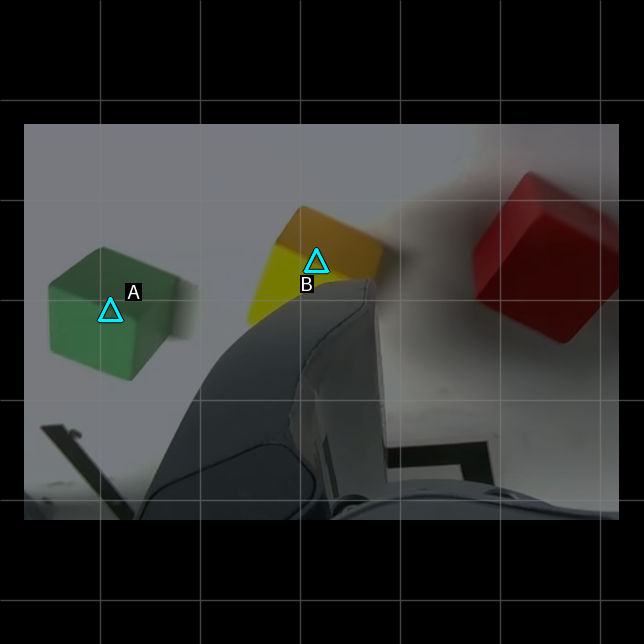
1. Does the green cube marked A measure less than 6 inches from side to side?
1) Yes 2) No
1
